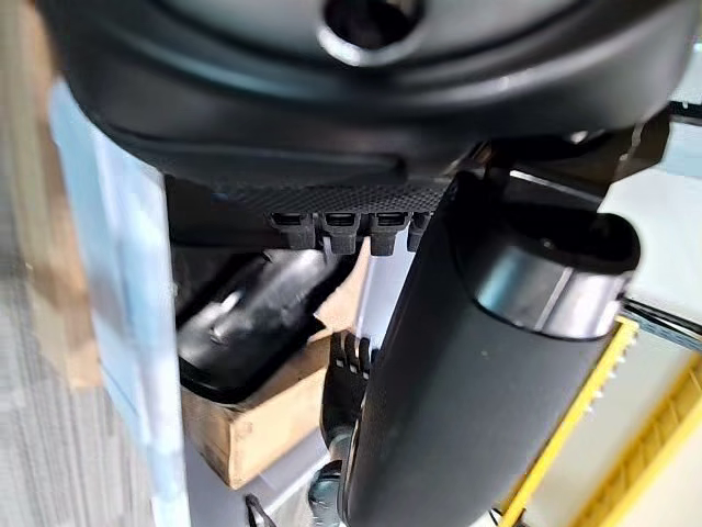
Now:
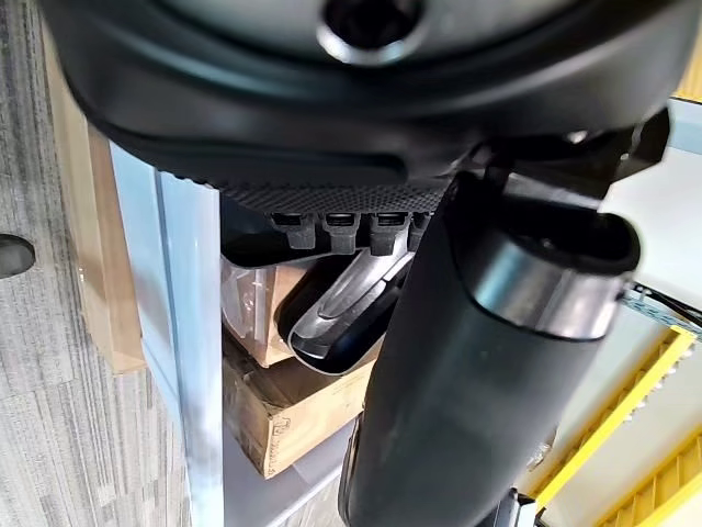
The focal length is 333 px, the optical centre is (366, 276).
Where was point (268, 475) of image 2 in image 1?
[235, 486]
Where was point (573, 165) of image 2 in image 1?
on the gripper
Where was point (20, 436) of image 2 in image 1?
out of view
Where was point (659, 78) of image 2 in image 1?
on the gripper
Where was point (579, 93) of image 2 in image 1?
on the gripper
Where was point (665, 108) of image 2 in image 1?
on the gripper
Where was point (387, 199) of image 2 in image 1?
on the gripper
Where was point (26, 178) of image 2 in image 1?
out of view
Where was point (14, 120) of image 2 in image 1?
out of view
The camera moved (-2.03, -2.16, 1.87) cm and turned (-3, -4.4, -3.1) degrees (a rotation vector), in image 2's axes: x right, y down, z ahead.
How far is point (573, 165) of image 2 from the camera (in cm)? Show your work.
In image 1: it moves with the camera, so can't triangulate
Estimated depth: about 5.0 cm
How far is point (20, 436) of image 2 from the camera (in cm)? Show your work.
In image 1: out of view, so can't triangulate
Estimated depth: about 59.9 cm
